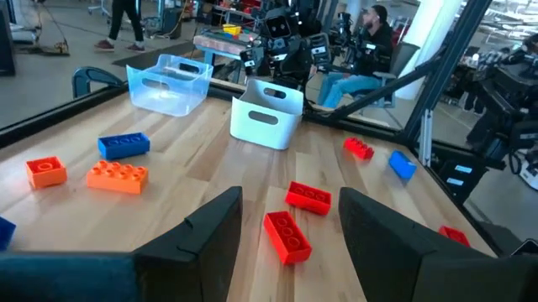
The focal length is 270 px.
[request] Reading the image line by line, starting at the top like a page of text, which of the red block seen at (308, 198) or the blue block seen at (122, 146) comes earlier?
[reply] the blue block
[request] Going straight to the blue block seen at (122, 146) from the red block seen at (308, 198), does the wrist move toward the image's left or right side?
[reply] left
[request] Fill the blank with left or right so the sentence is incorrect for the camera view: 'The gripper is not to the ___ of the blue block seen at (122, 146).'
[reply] right
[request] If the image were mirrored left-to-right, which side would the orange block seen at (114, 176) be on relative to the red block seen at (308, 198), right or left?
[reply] right
